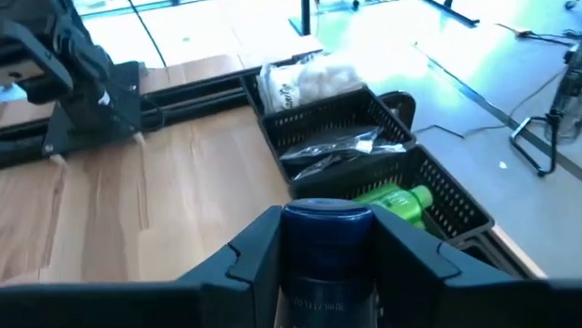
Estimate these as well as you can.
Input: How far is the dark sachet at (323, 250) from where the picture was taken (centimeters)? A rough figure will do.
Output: Roughly 9 centimeters.
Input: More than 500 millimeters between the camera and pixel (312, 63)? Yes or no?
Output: no
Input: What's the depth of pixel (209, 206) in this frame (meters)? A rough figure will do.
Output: Depth: 0.36 meters.
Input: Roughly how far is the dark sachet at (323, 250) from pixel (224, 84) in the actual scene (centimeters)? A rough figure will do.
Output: Around 46 centimeters.
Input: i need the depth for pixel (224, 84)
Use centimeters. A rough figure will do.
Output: I'd estimate 50 centimeters.
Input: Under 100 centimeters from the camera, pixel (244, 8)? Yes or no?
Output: no
